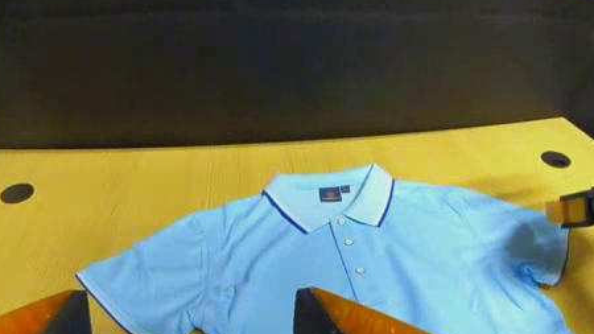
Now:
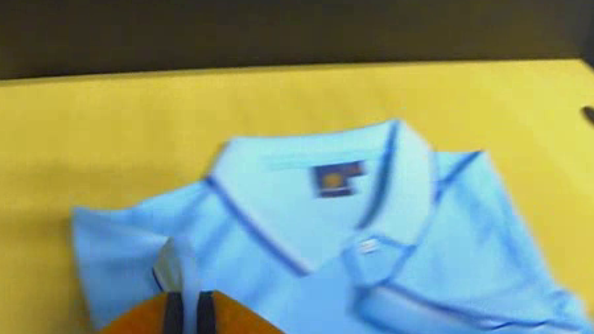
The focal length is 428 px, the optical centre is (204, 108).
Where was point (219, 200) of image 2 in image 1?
[268, 202]
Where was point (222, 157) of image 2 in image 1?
[271, 183]
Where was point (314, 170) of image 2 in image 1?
[321, 190]
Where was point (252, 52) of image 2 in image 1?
[297, 131]
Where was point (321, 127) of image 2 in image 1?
[330, 169]
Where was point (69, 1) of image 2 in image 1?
[199, 105]
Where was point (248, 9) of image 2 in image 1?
[291, 108]
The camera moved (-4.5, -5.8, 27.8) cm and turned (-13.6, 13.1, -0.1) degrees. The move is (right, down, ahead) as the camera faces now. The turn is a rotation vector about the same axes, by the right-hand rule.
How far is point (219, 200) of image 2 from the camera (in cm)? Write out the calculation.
In image 1: (268, 202)
Lens distortion: too large to triangulate
Depth by eye ≈ 25.3 cm
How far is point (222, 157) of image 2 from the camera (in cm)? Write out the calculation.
In image 1: (271, 183)
Lens distortion: too large to triangulate
Depth by eye ≈ 27.6 cm
